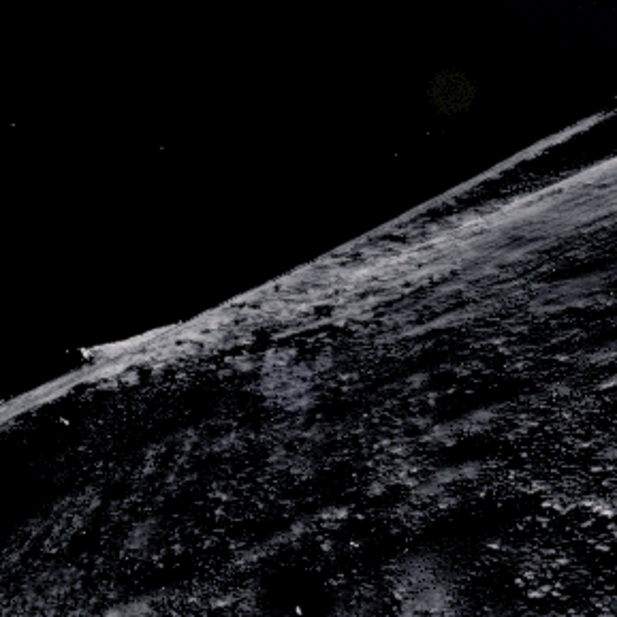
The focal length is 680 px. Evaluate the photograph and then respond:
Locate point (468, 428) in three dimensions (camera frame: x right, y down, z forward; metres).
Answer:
(1.66, 1.19, 7.07)

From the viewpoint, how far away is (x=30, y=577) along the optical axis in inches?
439

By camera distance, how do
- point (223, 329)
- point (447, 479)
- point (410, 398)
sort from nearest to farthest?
point (447, 479) < point (410, 398) < point (223, 329)

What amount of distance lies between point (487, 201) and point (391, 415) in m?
18.1

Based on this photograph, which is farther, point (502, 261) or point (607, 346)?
point (502, 261)

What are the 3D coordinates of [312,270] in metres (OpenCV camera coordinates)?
(0.27, -1.71, 28.59)

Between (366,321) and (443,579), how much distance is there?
945 centimetres

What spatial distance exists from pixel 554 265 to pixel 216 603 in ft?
22.0

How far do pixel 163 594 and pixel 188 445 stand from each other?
17.2 feet

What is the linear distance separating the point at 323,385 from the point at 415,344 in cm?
182

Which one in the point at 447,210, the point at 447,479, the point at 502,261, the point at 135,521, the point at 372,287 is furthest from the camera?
the point at 447,210

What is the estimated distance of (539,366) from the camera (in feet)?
24.2

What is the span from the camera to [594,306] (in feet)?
25.9

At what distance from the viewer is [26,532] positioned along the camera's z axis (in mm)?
13861

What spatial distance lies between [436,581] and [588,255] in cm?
629

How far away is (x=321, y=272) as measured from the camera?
88.7 ft

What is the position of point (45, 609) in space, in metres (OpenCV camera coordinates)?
(-3.21, 3.68, 9.55)

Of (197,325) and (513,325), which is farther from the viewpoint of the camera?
(197,325)

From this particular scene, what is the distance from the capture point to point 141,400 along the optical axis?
1897 cm

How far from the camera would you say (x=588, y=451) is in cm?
543

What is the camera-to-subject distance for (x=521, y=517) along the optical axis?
522 cm

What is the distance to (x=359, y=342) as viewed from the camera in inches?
505

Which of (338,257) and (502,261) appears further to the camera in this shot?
(338,257)
